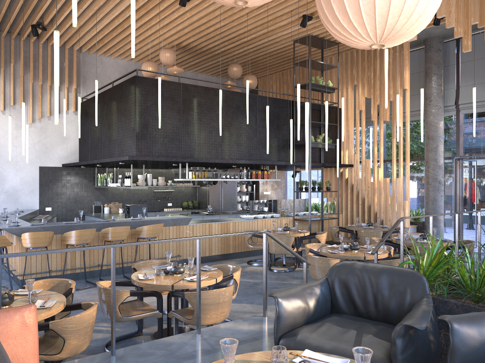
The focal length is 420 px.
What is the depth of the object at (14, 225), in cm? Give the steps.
Edges: (7, 225), (21, 224)
True span ≈ 24.1 cm
Apparent span = √((21 - 7)² + (225 - 224)²) = 14 px
Depth = focal length · true span / apparent span = 420 · 24.1 / 14 = 723.0 cm
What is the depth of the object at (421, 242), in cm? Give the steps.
Edges: (414, 241), (428, 242)
True span ≈ 25.4 cm
Apparent span = √((428 - 414)² + (242 - 241)²) = 14 px
Depth = focal length · true span / apparent span = 420 · 25.4 / 14 = 762.0 cm
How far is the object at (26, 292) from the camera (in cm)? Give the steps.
Edges: (11, 291), (40, 291)
True span ≈ 29.6 cm
Apparent span = 40 - 11 = 29 px
Depth = focal length · true span / apparent span = 420 · 29.6 / 29 = 428.7 cm
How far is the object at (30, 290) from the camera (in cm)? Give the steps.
Edges: (28, 279), (31, 303)
True span ≈ 21.9 cm
Apparent span = √((31 - 28)² + (303 - 279)²) = 24 px
Depth = focal length · true span / apparent span = 420 · 21.9 / 24 = 383.2 cm
